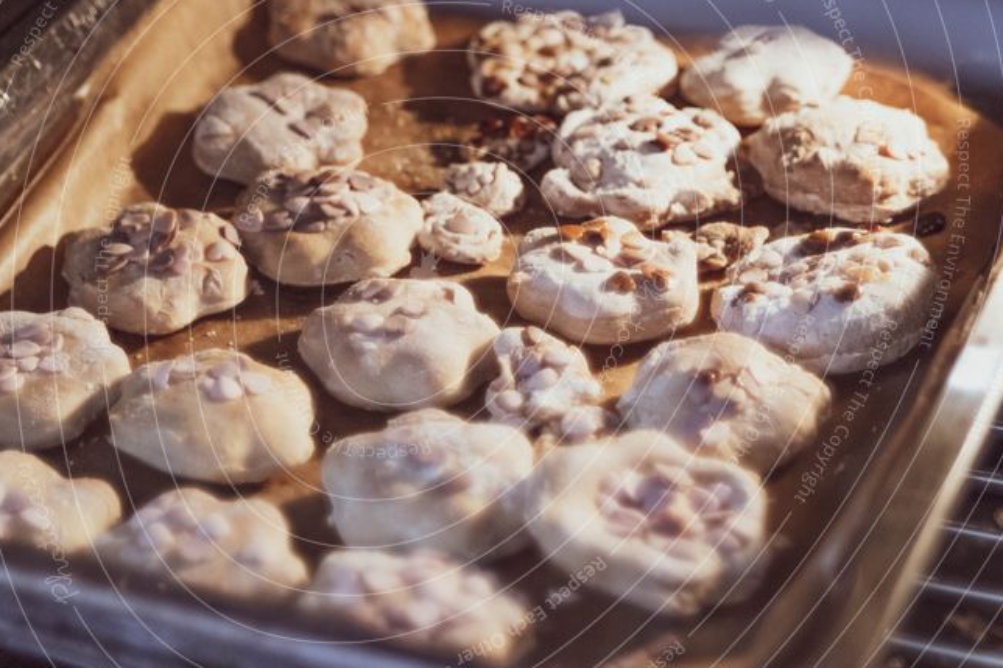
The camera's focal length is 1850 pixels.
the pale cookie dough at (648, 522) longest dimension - 7.3 cm
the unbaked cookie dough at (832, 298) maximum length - 7.3 cm
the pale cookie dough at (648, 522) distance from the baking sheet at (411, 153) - 19.3 cm
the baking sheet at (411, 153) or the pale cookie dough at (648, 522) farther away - the baking sheet
